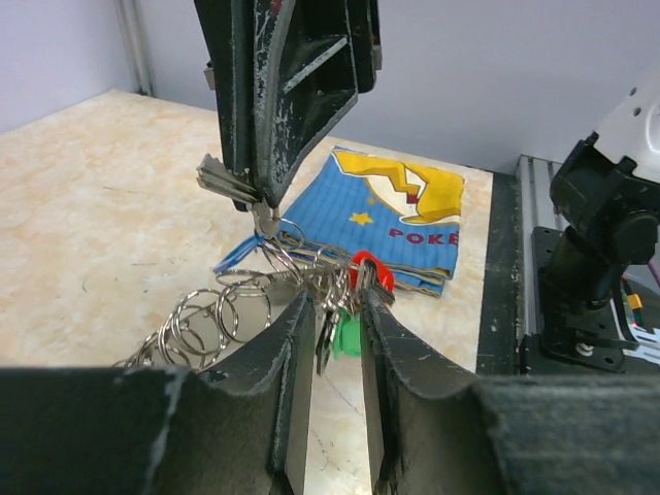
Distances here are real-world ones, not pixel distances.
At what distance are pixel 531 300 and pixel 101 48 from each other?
80.0 centimetres

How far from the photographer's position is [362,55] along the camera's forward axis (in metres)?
0.160

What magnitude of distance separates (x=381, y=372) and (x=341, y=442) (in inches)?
9.35

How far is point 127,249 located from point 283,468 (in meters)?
0.410

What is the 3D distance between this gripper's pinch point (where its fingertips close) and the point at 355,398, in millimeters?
188

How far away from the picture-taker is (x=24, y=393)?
33 millimetres

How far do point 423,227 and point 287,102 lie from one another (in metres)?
0.355

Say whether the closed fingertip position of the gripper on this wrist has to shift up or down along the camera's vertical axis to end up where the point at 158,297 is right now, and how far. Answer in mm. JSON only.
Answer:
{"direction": "down", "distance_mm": 27}

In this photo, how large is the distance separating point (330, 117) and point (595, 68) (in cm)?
57.0

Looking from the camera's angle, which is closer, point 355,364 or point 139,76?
point 355,364

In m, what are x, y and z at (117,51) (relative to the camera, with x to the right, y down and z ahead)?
(-0.407, -0.367, 0.742)

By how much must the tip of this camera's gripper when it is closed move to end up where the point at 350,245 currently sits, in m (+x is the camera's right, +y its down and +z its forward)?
(0.014, -0.021, 0.268)

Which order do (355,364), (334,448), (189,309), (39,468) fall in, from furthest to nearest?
(189,309) > (355,364) > (334,448) > (39,468)

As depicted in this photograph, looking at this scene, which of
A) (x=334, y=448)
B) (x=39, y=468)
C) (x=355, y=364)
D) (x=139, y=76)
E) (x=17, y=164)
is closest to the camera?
(x=39, y=468)

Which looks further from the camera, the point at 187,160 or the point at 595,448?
the point at 187,160

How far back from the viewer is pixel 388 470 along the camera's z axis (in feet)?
0.231

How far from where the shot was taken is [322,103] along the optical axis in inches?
6.35

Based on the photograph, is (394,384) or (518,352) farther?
(518,352)

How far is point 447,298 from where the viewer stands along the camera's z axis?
40.0 cm

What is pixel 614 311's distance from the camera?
38.3 centimetres

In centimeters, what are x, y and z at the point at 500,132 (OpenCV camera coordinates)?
(26.5, -18.5, 64.2)

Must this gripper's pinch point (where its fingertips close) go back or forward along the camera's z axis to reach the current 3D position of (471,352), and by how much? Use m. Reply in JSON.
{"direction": "forward", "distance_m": 0.202}

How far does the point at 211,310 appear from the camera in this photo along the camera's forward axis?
36.1cm

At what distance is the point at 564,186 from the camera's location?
346 millimetres

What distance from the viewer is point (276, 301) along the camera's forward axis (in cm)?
36.9

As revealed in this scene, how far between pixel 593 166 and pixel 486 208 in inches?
8.17

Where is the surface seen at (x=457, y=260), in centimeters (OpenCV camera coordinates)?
(12.5, 1.3, 41.1)
